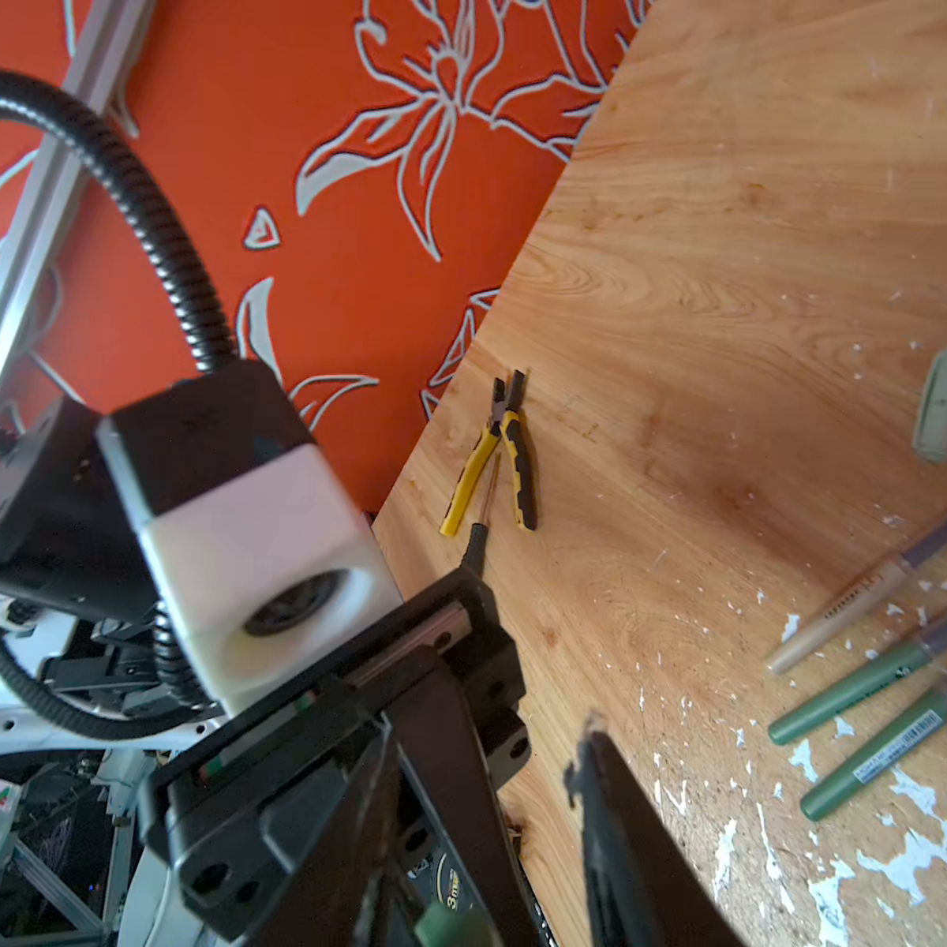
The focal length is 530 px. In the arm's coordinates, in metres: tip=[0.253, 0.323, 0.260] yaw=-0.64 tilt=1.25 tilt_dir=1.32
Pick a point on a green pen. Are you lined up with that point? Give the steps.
Green pen: pixel (945, 698)
Where the gripper would land if lowered vertically: (913, 809)
Gap right in the image ≈ 0.029 m
Gap up in the image ≈ 0.036 m
Image right, in the arm's axes = (cos(yaw), sin(yaw)) = (cos(-0.64), sin(-0.64)) = (0.802, -0.597)
Image up, in the arm's axes = (-sin(yaw), cos(yaw)) = (0.597, 0.802)
Move = gap right · image right + gap up · image up = 0.029 · (0.802, -0.597) + 0.036 · (0.597, 0.802) = (0.045, 0.012) m
New position = tip + move = (0.253, 0.323) + (0.045, 0.012) = (0.298, 0.335) m
Length of the move = √(0.045² + 0.012²) = 0.047 m
Lined up (within 0.02 m)? 0.047 ≥ 0.02, so no
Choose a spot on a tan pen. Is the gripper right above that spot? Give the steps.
Tan pen: pixel (882, 580)
Where the gripper would land if lowered vertically: (913, 809)
Gap right in the image ≈ 0.026 m, after correcting for the viewing angle (in raw pixels, the point is left of the landing spot)
Gap up in the image ≈ 0.086 m
Image right, in the arm's axes = (cos(yaw), sin(yaw)) = (cos(-0.64), sin(-0.64)) = (0.802, -0.597)
Image up, in the arm's axes = (-sin(yaw), cos(yaw)) = (0.597, 0.802)
Move = gap right · image right + gap up · image up = 0.026 · (0.802, -0.597) + 0.086 · (0.597, 0.802) = (0.072, 0.053) m
New position = tip + move = (0.253, 0.323) + (0.072, 0.053) = (0.325, 0.376) m
Length of the move = √(0.072² + 0.053²) = 0.089 m
Lined up (within 0.02 m)? 0.089 ≥ 0.02, so no
